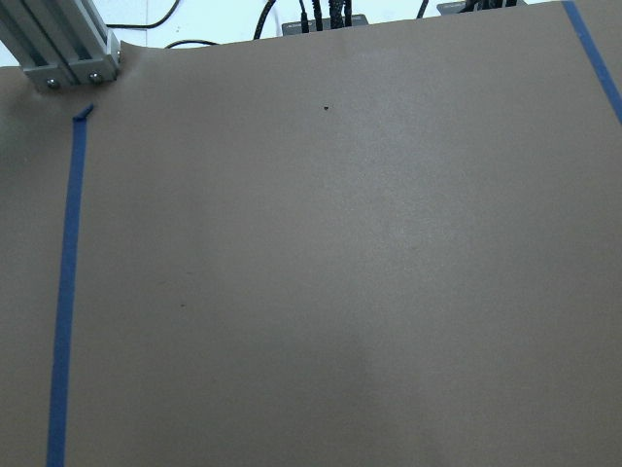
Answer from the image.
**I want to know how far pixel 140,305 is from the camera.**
11.2 inches

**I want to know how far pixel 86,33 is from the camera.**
12.4 inches

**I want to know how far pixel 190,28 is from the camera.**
20.8 inches

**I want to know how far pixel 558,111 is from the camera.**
13.2 inches

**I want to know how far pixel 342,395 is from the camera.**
10.2 inches

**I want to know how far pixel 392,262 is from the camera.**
11.5 inches

